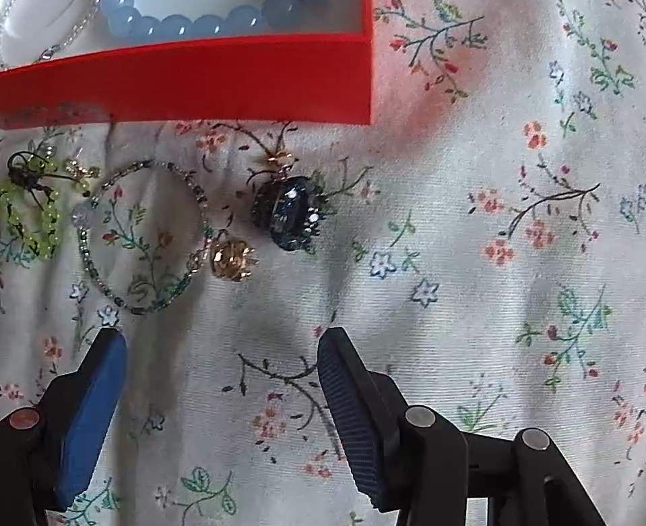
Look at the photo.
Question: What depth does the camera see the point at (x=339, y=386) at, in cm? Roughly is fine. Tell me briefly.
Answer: 10 centimetres, roughly.

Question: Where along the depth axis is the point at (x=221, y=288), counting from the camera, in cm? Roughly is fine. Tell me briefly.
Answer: Looks like 14 centimetres.

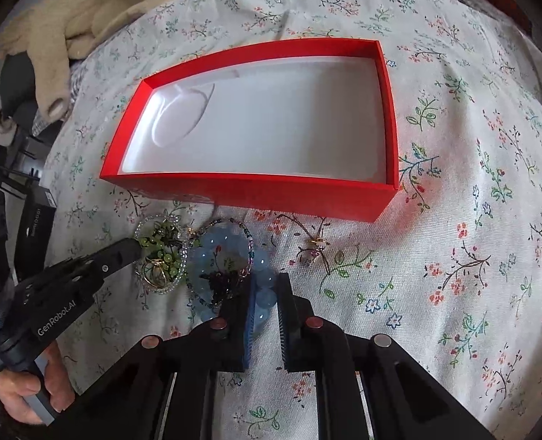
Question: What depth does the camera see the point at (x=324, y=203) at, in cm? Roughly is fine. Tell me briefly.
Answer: 10 centimetres, roughly.

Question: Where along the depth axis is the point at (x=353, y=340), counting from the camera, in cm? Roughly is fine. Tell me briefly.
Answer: Looks like 7 centimetres.

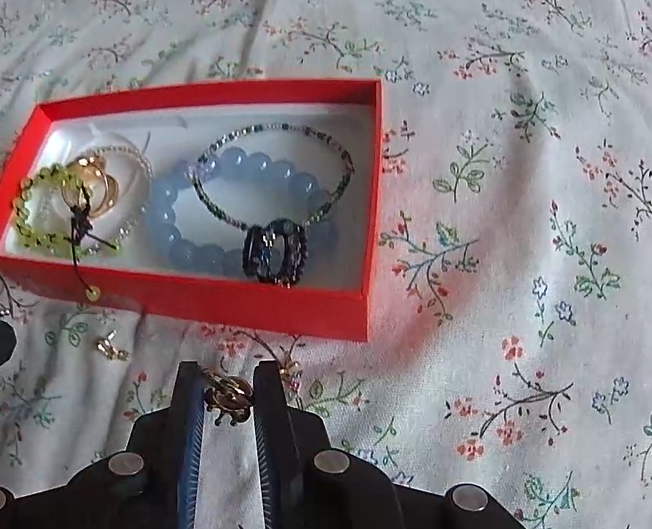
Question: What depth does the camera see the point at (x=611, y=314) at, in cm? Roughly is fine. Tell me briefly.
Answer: 19 centimetres, roughly.

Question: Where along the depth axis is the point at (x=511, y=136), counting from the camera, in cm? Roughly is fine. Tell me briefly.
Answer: Looks like 23 centimetres.

